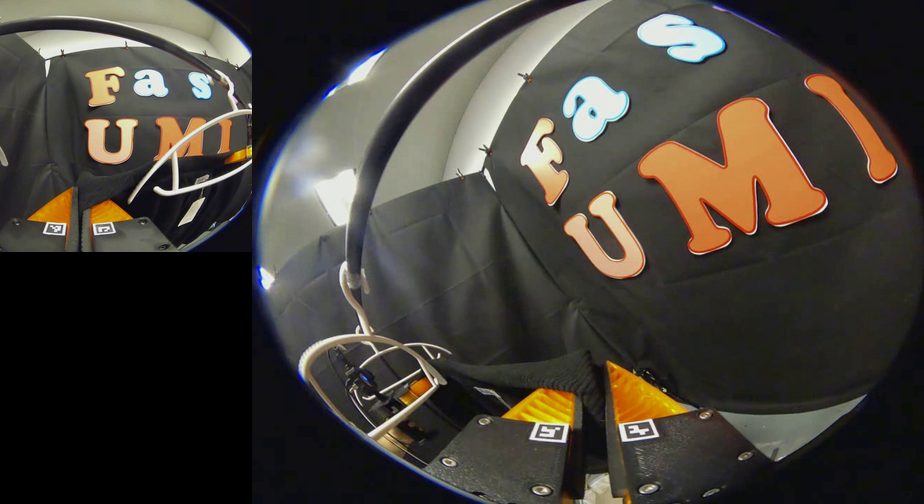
Q1. does the camera sit more than 60 centimetres from the point at (55,48)
(yes/no)
A1. Yes

Q2. Depth to the point at (169,146), please. Give it in centimetres. Reply in plain English.
A2. Somewhere near 75.4 centimetres.

Q3. how far apart the point at (169,146) and the point at (112,145)
Give it in centimetres. Reply in plain English.
A3. 35.2 centimetres

Q4. Give me the range from the camera to the point at (112,145). Give it in centimetres. Reply in plain English.
A4. Close to 76.9 centimetres.

Q5. The point at (43,174) vs the point at (15,129): how much deeper into the scene is the first, in centimetres? Reply in plain English.
A5. Roughly 15.8 centimetres.

Q6. what is distance of the point at (91,143) to the camera
Give it in centimetres. Reply in plain English.
A6. Its depth is about 77.4 centimetres.

Q7. How far apart, point to point, are the point at (55,48) and the point at (75,177), in centimetres? Reply in plain English.
A7. roughly 151.1 centimetres

Q8. Work out how far the point at (75,177) is from the camera's viewpoint. Give it in centimetres. Reply in plain English.
A8. Depth: 76.6 centimetres.

